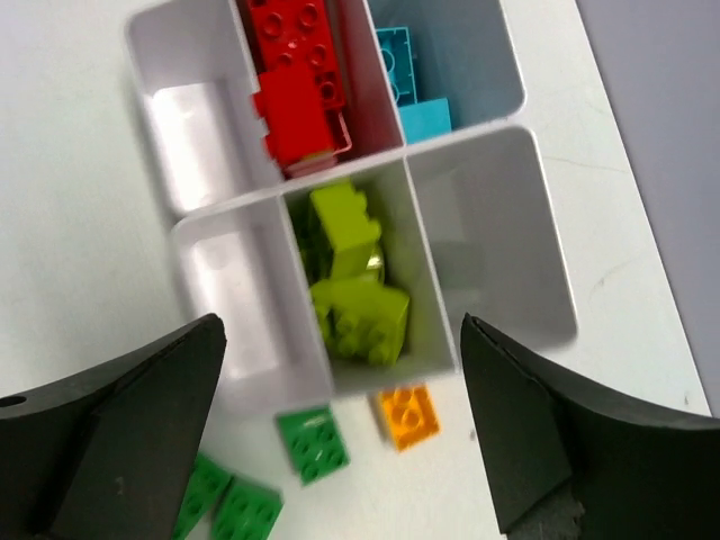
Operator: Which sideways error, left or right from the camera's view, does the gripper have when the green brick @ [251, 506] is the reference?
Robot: right
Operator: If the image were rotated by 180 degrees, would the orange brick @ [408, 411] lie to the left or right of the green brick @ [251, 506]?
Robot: left
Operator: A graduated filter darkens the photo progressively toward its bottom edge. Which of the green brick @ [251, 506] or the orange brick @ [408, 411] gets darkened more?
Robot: the green brick
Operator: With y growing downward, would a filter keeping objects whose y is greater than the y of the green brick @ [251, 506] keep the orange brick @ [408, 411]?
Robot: no
